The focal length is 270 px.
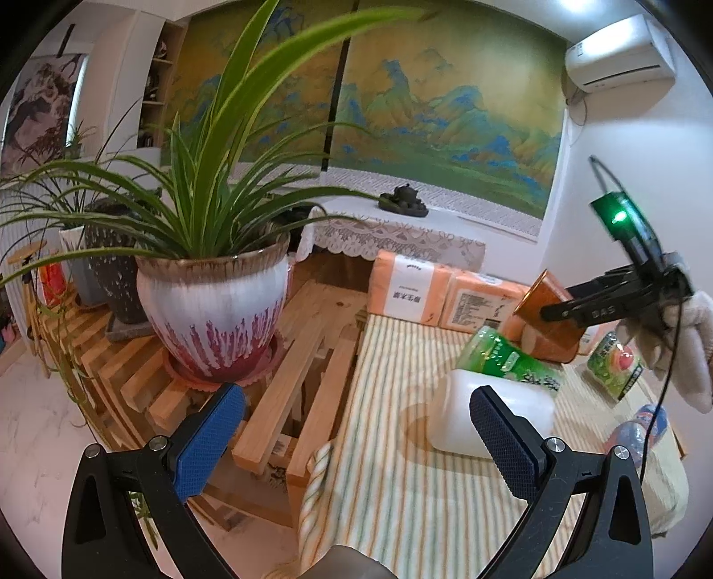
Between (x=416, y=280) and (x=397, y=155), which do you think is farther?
(x=397, y=155)

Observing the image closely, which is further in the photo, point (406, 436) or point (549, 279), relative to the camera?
point (549, 279)

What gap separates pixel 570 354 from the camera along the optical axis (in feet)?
1.05

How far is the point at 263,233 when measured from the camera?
260 millimetres

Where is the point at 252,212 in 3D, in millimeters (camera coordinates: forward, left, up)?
(217, 92, 80)

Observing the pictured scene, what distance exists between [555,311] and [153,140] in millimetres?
2699

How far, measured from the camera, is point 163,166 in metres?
1.62

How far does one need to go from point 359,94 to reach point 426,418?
1.75 m

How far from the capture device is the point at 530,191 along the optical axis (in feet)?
4.61

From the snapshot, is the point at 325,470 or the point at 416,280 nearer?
the point at 325,470

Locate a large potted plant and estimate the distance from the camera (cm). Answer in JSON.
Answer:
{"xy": [210, 307], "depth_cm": 18.6}

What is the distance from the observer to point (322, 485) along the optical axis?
17.2 centimetres

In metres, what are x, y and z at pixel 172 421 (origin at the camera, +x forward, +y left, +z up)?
(0.210, 0.186, -0.118)

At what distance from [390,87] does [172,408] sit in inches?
70.63

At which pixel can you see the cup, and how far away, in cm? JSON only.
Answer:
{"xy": [546, 319], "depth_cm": 24.9}

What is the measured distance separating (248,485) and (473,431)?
433mm

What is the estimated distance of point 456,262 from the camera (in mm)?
1021

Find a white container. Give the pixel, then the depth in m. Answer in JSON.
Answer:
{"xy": [455, 414], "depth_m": 0.180}

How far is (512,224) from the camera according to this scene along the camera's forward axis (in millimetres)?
1531

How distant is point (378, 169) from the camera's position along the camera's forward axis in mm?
1530
